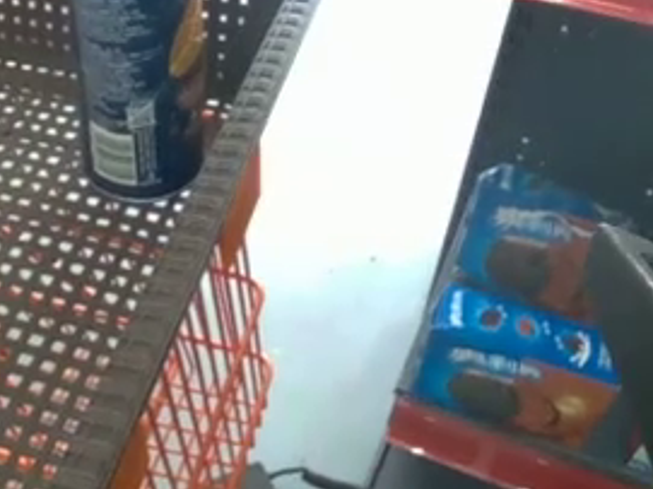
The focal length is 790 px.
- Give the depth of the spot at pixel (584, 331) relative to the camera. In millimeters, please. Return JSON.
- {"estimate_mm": 617}
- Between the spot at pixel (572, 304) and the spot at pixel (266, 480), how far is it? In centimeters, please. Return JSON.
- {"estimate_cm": 58.1}
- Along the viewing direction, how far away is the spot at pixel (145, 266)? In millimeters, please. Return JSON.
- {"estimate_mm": 366}
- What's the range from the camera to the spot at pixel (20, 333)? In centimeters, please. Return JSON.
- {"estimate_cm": 33.5}
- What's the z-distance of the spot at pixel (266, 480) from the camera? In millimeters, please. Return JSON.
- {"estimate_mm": 1135}
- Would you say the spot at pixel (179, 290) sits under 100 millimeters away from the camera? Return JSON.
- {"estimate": false}
